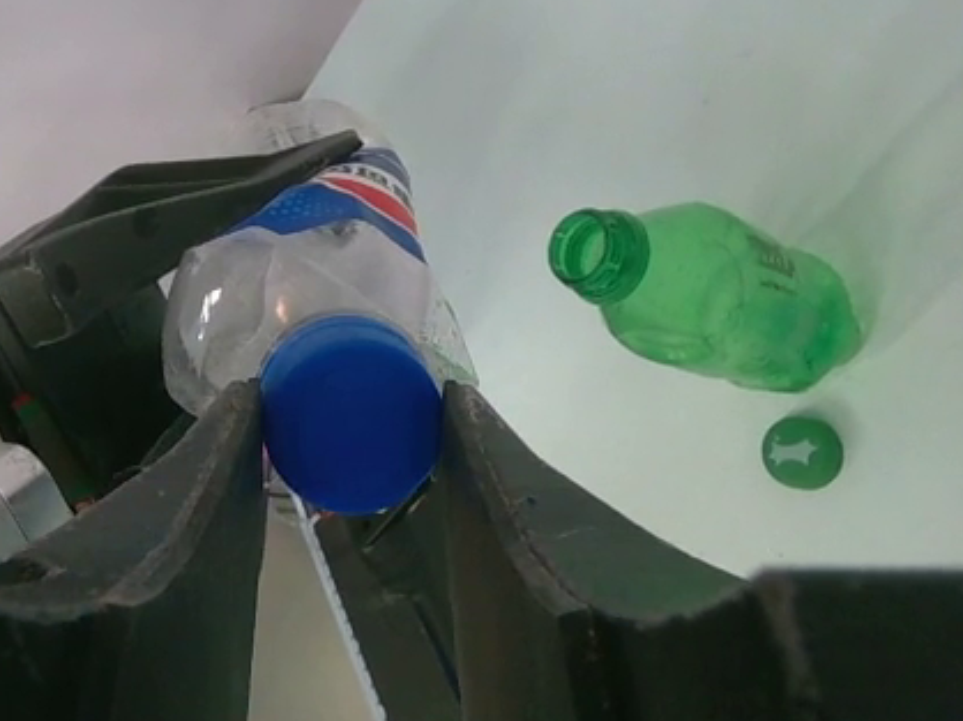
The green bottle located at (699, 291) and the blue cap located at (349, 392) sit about 20.0 cm from each other.
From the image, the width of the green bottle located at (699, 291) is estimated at 5.8 cm.
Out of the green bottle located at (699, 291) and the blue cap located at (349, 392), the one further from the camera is the green bottle.
